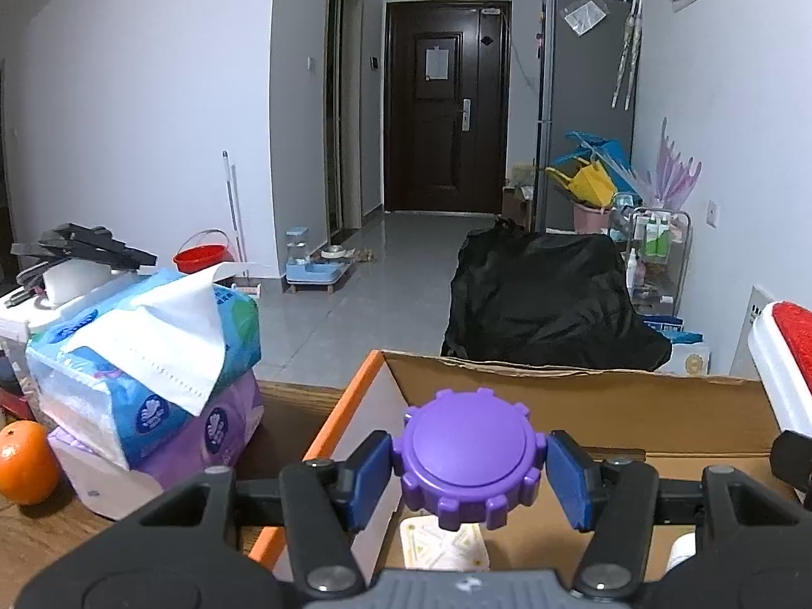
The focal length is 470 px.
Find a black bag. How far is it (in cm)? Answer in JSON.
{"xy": [534, 299], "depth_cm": 132.2}
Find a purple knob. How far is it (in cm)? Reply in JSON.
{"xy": [467, 455], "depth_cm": 14.3}
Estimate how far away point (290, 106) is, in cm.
237.9
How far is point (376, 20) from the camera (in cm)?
358.0
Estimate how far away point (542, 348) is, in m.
1.282
